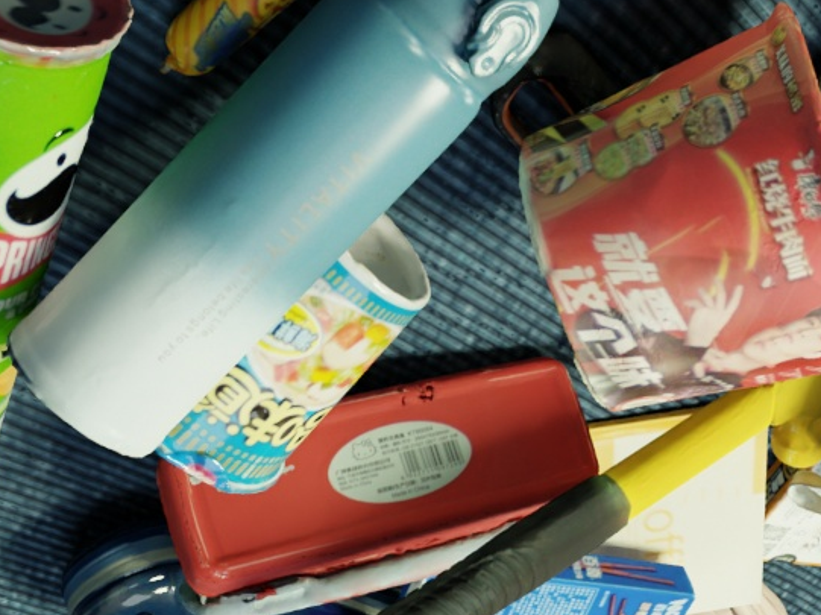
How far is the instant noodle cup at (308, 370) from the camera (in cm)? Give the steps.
Endpoints: (413, 249), (195, 480)
Physical size ~ 12.8 cm
Size in pixels = sqrt((413 - 195)**2 + (480 - 249)**2) = 318 px
Focal length ~ 1390 px
Distance = focal length * physical size / size in pixels = 1390 * 12.8 / 318 = 55.9 cm
